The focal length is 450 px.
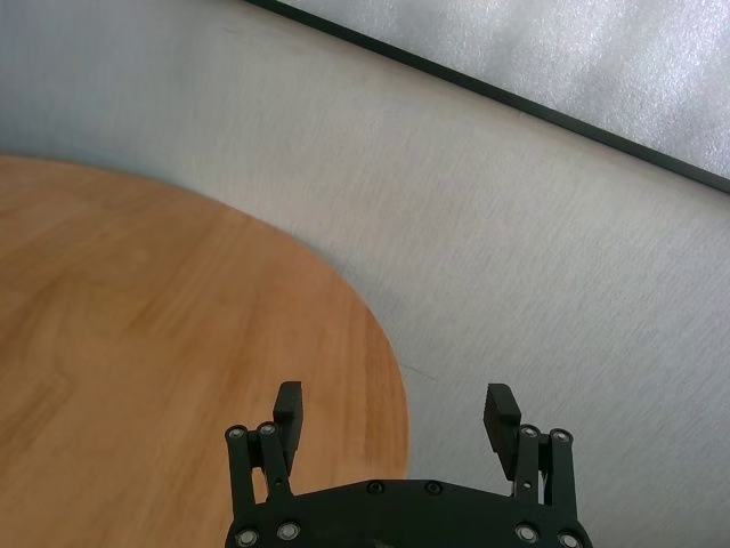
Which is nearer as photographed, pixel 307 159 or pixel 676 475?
pixel 307 159

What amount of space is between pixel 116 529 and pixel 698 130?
1.782 feet

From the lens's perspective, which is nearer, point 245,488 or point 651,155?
point 245,488

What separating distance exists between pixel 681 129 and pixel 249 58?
456 millimetres

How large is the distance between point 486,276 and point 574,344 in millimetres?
138

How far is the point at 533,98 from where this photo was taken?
43.9cm

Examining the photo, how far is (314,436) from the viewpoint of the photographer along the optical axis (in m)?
0.321

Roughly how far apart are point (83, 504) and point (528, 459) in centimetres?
23.1

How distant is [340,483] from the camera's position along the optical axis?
0.970 ft

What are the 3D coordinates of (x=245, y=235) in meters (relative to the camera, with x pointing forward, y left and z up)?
(0.546, 0.145, 0.050)

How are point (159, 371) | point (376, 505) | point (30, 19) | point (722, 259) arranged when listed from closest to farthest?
point (376, 505), point (159, 371), point (722, 259), point (30, 19)

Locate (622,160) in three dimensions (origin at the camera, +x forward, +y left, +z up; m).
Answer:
(0.458, -0.264, 0.119)

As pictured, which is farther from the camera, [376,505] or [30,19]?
[30,19]

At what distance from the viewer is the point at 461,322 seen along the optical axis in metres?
0.580

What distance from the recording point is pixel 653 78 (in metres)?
0.406

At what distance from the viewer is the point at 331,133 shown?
52.7cm

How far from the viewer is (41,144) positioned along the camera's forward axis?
2.095 feet

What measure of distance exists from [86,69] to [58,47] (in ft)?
0.142

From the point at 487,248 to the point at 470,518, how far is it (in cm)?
45.6

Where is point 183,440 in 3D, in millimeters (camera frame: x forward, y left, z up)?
(285, 116, -104)

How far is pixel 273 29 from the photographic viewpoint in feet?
1.631

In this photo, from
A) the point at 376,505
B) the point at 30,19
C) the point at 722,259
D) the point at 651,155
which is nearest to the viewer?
the point at 376,505

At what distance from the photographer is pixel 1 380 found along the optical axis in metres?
0.277
